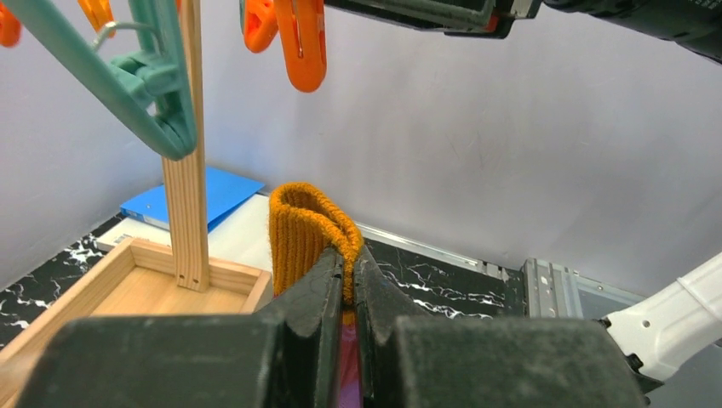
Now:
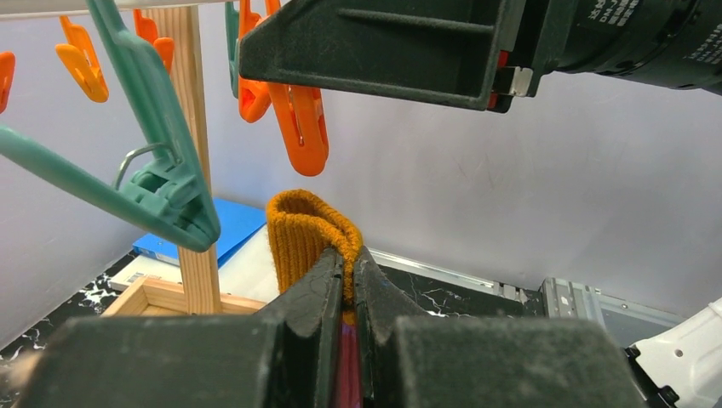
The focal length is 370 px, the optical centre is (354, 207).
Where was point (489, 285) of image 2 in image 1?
[473, 263]
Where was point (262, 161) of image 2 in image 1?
[255, 130]
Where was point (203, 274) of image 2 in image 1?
[194, 235]
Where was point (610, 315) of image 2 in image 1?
[586, 296]
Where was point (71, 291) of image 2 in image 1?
[56, 249]
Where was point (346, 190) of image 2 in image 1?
[337, 163]
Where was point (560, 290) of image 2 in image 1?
[541, 270]
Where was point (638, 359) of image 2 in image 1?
[609, 330]
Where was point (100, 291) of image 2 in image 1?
[85, 250]
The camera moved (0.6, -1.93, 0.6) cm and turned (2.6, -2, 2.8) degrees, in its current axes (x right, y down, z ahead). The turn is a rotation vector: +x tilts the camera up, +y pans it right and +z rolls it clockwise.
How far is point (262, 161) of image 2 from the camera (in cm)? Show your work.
Match in image 1: (255, 130)
Lens distortion: small
Without the rotation = (255, 130) rotated by (-2.6, 2, -2.8) degrees = (266, 152)
Disparity in y = 152 - 161 = -9 px, too small to triangulate
Depth ≈ 75.7 cm
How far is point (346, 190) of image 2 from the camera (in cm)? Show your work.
Match in image 1: (337, 163)
Lens distortion: small
Without the rotation = (337, 163) rotated by (-2.6, 2, -2.8) degrees = (348, 181)
Disparity in y = 181 - 190 = -9 px, too small to triangulate
Depth ≈ 71.7 cm
